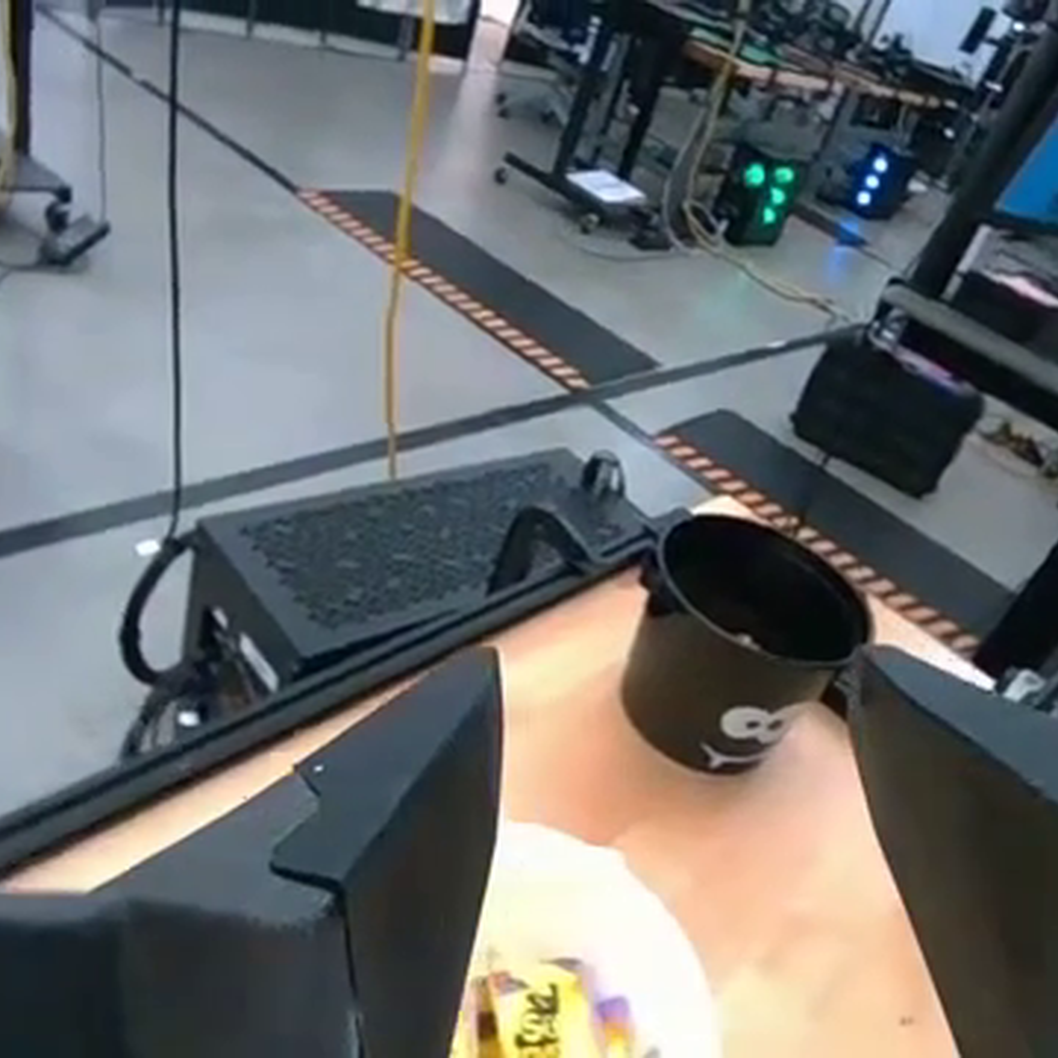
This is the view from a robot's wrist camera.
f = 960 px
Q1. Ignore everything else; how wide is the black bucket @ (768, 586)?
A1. around 174 mm

